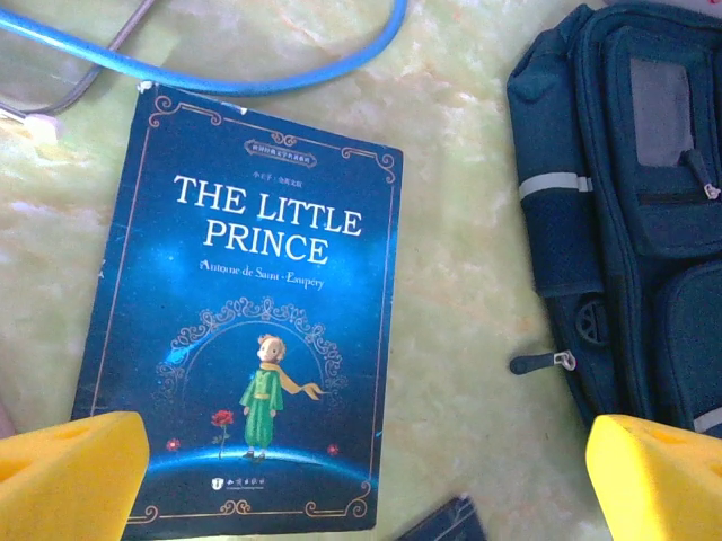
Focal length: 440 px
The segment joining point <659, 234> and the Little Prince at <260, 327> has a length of 275 millimeters.
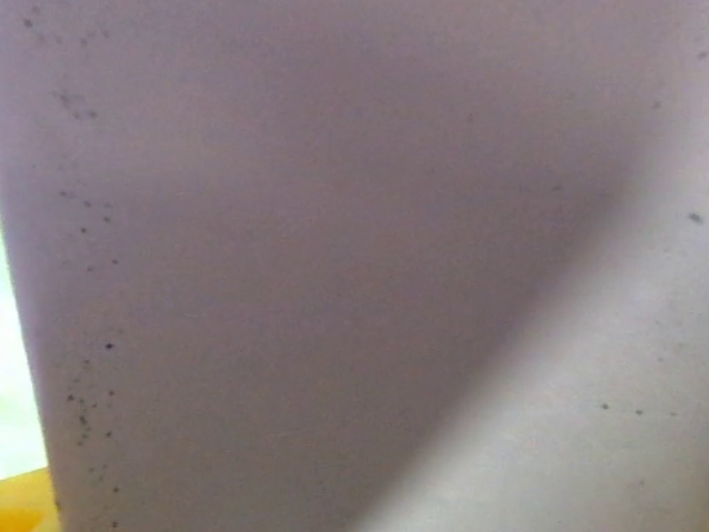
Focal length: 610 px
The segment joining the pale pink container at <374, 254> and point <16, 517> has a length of 53 millimeters.
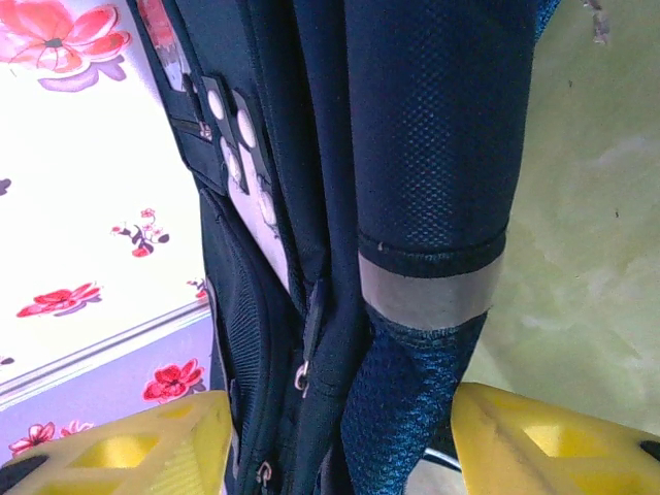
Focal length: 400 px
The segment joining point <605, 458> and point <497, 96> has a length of 57 millimeters.
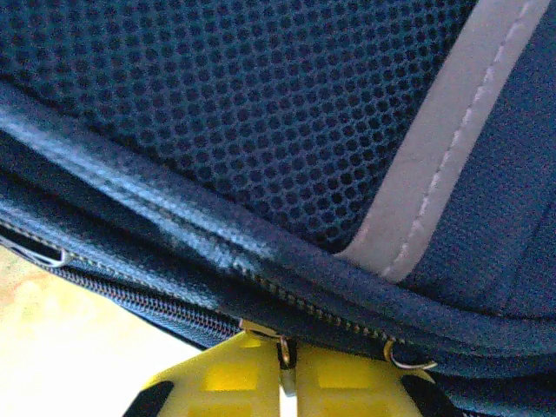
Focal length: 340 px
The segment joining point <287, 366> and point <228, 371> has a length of 13 millimeters.
